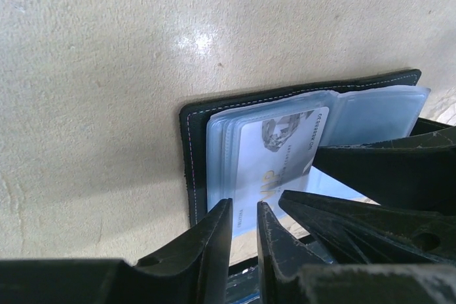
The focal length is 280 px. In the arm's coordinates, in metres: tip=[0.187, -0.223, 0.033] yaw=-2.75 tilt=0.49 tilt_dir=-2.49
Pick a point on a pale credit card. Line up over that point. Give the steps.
Pale credit card: at (280, 139)
Spot straight below the gripper: (233, 187)
Error right in the picture ≈ 0.028 m
Error up in the picture ≈ 0.025 m
Picture right, in the arm's axes = (cos(yaw), sin(yaw)) = (cos(-2.75), sin(-2.75)) = (-0.924, -0.382)
Picture up, in the arm's axes = (-sin(yaw), cos(yaw)) = (0.382, -0.924)
Move = error right * picture right + error up * picture up = 0.028 * (-0.924, -0.382) + 0.025 * (0.382, -0.924) = (-0.016, -0.034) m
Target = tip + move = (0.187, -0.223) + (-0.016, -0.034) = (0.171, -0.257) m
Length of the move = sqrt((-0.016)^2 + (-0.034)^2) = 0.038 m
Already lined up (within 0.02 m)? 0.038 >= 0.02, so no
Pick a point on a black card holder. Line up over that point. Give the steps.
Black card holder: at (196, 113)
Spot straight below the gripper: (233, 187)
Error right in the picture ≈ -0.013 m
Error up in the picture ≈ 0.047 m
Picture right, in the arm's axes = (cos(yaw), sin(yaw)) = (cos(-2.75), sin(-2.75)) = (-0.924, -0.382)
Picture up, in the arm's axes = (-sin(yaw), cos(yaw)) = (0.382, -0.924)
Move = error right * picture right + error up * picture up = -0.013 * (-0.924, -0.382) + 0.047 * (0.382, -0.924) = (0.030, -0.038) m
Target = tip + move = (0.187, -0.223) + (0.030, -0.038) = (0.217, -0.261) m
Length of the move = sqrt(0.030^2 + (-0.038)^2) = 0.048 m
Already lined up (within 0.02 m)? 0.048 >= 0.02, so no
